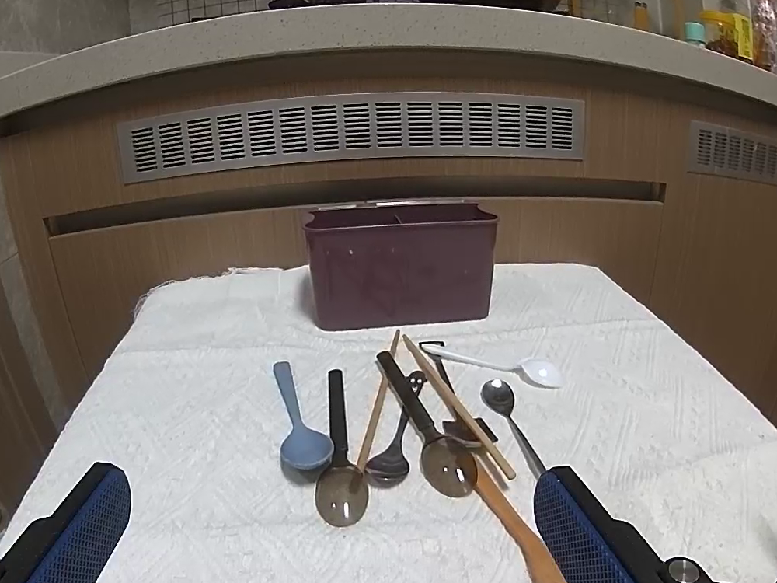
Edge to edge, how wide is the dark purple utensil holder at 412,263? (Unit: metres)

0.178 metres

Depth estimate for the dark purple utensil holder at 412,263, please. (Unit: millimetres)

444 millimetres

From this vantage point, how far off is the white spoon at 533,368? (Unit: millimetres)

375 millimetres

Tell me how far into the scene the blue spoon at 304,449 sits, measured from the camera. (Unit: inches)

12.0 inches

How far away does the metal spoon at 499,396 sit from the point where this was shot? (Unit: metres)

0.353 metres

